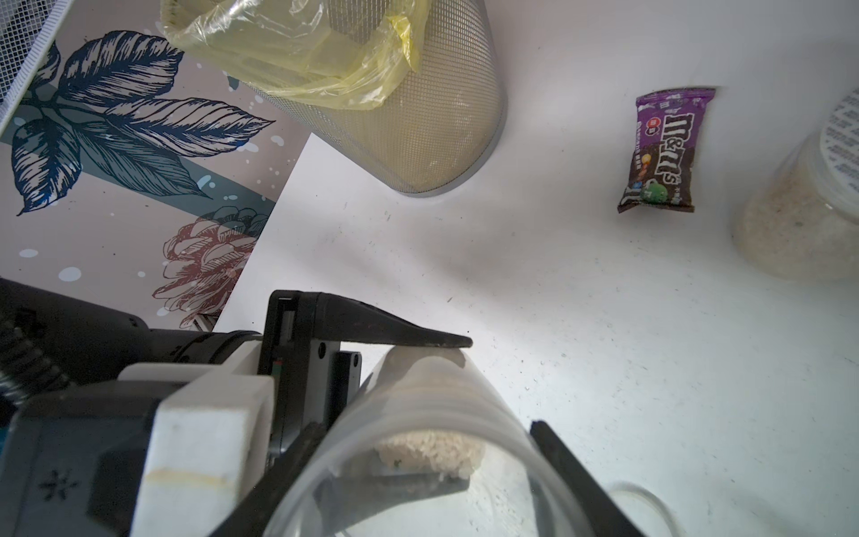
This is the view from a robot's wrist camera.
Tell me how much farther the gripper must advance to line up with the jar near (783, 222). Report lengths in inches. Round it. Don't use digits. Five inches
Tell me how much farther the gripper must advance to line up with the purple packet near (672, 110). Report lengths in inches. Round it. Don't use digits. Ten inches
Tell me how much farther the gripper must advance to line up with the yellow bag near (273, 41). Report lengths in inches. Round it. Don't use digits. Six inches
